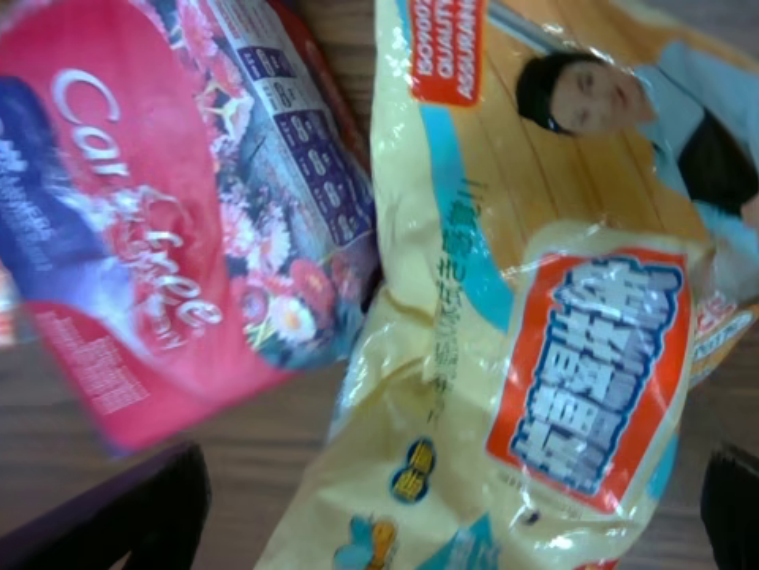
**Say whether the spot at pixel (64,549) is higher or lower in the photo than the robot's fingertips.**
lower

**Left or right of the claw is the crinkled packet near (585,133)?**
right

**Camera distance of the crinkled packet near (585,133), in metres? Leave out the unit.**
0.110

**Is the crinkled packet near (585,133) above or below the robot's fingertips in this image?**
above

